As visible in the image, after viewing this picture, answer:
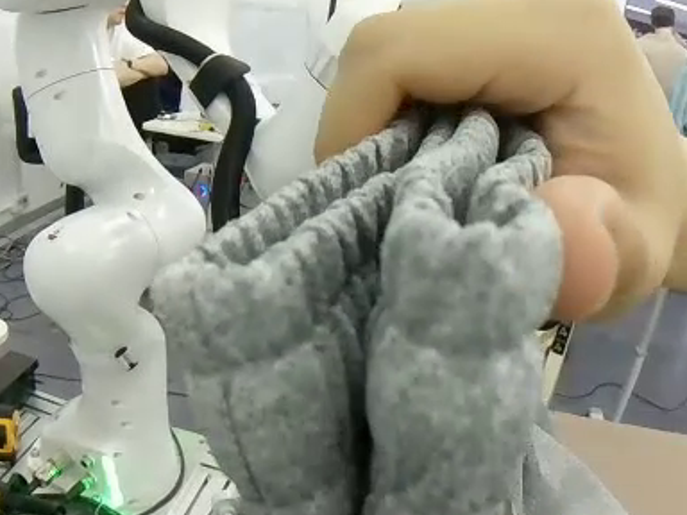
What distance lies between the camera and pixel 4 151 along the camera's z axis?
3.090m

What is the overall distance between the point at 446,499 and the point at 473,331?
0.064 ft

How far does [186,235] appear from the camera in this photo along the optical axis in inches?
28.14

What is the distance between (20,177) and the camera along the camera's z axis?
3274mm

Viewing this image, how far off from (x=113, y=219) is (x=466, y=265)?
0.640 metres

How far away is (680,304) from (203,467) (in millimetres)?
3582

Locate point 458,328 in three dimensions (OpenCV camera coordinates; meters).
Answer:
(0.012, 0.007, 0.064)

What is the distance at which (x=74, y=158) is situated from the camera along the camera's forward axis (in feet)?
2.161

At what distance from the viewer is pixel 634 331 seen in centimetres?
317.9

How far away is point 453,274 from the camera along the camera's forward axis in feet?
0.207

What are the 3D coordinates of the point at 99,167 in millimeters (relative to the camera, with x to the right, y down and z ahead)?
(-266, -98, 667)

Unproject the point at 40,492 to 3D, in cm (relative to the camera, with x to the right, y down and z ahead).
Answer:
(-39.2, 29.3, 72.7)

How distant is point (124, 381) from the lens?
2.306 ft

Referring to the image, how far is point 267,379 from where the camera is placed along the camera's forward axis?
73mm

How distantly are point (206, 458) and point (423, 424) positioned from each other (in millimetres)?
874

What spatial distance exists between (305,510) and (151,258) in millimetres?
625

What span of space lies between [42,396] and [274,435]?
1.007m

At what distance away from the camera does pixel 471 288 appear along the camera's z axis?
6.3 cm
